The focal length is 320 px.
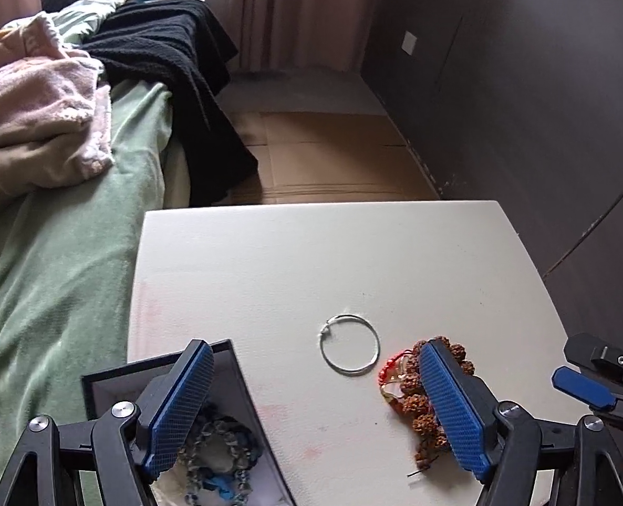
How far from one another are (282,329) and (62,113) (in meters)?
0.383

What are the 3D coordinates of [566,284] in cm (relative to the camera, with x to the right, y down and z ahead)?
(57.6, 7.0, 56.2)

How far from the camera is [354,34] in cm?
129.3

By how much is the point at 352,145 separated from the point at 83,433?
1206 millimetres

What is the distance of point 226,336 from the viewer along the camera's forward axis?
9.56 inches

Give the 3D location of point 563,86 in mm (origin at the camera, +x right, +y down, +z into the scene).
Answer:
(563, -376, 486)

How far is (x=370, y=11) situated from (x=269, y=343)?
1.586 meters

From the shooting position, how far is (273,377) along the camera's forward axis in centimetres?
22.9

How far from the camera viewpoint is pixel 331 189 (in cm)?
99.8

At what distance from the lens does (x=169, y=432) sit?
0.072 m

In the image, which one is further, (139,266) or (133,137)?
(133,137)

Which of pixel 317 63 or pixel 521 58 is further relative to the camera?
pixel 317 63

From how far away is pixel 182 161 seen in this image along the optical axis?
0.644 meters

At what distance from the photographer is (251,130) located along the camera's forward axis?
3.758 ft

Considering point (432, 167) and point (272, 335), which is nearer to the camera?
point (272, 335)

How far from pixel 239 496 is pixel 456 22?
1215 mm

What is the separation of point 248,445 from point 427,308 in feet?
0.636

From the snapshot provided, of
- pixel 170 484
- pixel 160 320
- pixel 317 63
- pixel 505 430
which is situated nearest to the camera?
pixel 505 430

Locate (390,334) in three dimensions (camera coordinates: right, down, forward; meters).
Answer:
(0.066, 0.069, 0.262)

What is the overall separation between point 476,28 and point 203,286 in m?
1.018

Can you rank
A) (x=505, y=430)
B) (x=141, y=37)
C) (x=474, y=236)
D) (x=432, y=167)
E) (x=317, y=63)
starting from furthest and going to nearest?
(x=317, y=63)
(x=432, y=167)
(x=141, y=37)
(x=474, y=236)
(x=505, y=430)

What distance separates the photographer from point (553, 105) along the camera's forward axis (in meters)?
0.531

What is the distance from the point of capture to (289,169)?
1034 millimetres
